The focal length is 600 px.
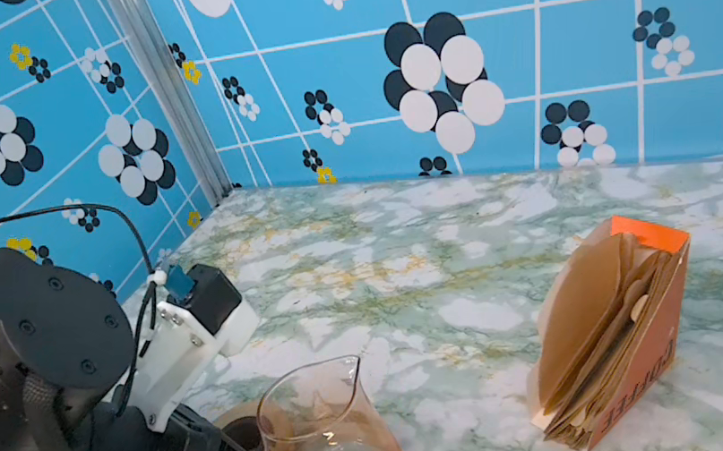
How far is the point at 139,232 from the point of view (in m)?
1.00

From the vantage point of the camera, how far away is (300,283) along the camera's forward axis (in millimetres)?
754

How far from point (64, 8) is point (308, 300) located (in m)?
0.56

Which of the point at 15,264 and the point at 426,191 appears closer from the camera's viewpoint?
the point at 15,264

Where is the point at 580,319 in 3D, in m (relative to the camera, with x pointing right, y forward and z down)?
(0.153, 0.439, 0.066)

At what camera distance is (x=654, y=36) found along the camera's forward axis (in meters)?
0.69

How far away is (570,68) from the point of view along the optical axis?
747 millimetres

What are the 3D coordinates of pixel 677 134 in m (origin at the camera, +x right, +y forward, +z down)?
(0.342, 0.724, -0.085)

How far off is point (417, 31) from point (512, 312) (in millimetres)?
384

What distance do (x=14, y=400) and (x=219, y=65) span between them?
832mm

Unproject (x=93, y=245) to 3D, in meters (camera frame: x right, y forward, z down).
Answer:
(-0.425, 0.927, 0.032)

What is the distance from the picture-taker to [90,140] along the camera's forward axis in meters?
0.93

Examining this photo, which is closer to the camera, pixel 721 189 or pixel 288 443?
pixel 288 443

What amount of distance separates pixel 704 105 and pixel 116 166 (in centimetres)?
79.8

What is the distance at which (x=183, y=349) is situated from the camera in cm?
33.5

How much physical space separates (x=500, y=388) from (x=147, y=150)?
741 millimetres

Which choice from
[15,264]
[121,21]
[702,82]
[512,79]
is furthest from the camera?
[121,21]

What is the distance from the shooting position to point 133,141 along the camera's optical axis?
995 millimetres

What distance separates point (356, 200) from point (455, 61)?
21.1 cm

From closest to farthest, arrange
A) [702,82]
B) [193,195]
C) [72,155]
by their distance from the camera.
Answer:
1. [702,82]
2. [72,155]
3. [193,195]

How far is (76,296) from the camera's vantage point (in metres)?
0.25

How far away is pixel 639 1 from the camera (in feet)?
2.24
